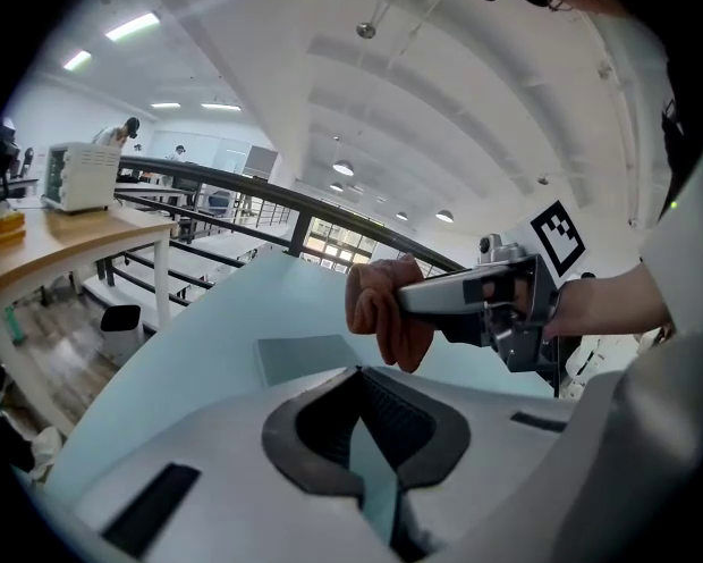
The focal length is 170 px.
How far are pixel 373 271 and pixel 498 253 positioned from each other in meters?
0.12

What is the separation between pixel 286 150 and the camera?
3766mm

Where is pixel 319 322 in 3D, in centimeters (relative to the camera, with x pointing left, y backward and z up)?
(6.6, -33.9, -8.4)

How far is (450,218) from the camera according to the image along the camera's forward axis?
4400 millimetres

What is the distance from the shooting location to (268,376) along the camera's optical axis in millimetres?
178

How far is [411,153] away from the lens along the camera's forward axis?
3.78 metres

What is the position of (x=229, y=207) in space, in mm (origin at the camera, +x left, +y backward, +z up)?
(2312, -2706, 1407)

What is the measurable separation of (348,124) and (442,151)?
7.949ft

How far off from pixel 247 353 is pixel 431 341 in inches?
8.95

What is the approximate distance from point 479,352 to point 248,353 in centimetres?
61.9

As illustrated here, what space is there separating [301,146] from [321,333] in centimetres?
598.3

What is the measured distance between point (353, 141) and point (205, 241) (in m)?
4.47

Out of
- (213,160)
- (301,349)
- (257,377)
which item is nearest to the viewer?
(257,377)

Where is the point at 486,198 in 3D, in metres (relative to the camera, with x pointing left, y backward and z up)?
(-3.971, -3.934, 2.461)

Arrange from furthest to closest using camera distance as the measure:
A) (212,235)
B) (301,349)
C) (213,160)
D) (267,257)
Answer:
(213,160)
(212,235)
(267,257)
(301,349)

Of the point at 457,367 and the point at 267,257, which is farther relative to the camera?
the point at 267,257

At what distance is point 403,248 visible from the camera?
874mm

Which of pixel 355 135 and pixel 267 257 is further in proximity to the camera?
pixel 355 135

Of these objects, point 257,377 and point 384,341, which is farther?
point 257,377

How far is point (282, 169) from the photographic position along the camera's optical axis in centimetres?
455.3

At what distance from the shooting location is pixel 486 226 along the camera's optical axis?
4.24 m

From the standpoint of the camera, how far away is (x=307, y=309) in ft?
1.22

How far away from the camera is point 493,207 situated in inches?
157.56
